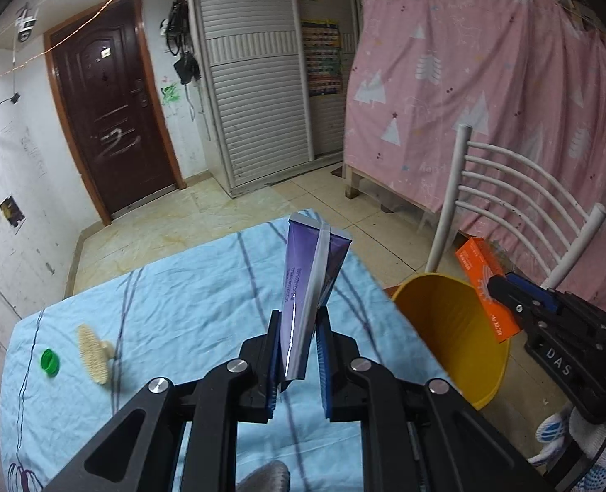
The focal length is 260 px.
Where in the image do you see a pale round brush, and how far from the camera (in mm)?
(94, 358), 159 mm

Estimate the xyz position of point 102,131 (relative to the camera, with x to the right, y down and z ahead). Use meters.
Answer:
(-1.707, -1.005, 1.509)

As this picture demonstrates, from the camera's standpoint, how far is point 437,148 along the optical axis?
3.498 ft

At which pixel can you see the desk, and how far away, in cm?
(173,304), 24.9 cm

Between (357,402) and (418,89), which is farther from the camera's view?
(418,89)

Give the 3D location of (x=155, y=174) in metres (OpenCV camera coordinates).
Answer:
(-1.365, -0.679, 2.016)

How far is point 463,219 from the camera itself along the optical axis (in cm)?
103.6

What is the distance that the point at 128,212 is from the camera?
200.3 centimetres

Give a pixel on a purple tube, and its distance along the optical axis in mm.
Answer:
[310,279], 97 mm

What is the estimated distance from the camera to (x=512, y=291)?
0.442 feet

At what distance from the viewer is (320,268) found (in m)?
0.098

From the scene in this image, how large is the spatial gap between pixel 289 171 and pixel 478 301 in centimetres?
189.5

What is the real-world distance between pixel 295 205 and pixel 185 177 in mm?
1213

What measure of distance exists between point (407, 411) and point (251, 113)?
1.892 metres

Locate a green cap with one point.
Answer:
(50, 362)

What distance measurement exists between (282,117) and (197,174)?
3.360 feet

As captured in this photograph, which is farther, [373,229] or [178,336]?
[373,229]

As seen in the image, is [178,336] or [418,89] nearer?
[178,336]

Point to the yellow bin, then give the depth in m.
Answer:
[451,329], 0.429 m

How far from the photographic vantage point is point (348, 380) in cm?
7.2

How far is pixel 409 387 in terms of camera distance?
2.68 inches

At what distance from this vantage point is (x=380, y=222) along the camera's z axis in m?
1.559
